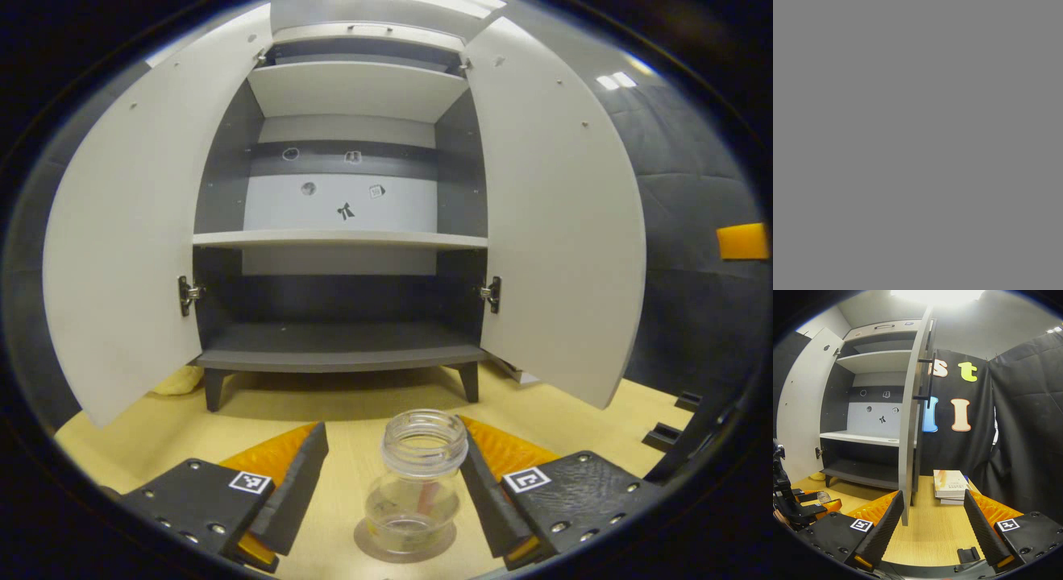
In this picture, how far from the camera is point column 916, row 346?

About 21.0 centimeters.

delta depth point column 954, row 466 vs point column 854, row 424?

26.9 centimeters.

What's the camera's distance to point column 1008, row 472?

It's 74.2 centimeters away.

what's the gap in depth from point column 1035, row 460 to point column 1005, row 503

13.0 centimeters, approximately.

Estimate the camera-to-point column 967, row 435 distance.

Close to 101.0 centimeters.

